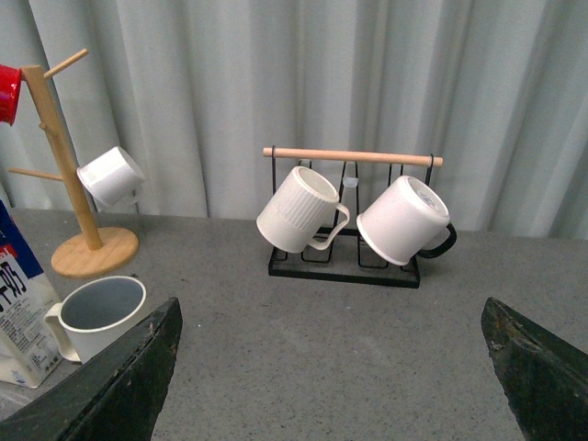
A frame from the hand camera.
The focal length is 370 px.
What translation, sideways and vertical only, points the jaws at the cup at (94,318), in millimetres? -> left: 233, then down: 224
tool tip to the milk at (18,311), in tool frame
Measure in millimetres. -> left: 290, then down: 192, then forward: 199
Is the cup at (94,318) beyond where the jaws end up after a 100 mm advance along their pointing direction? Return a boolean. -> True
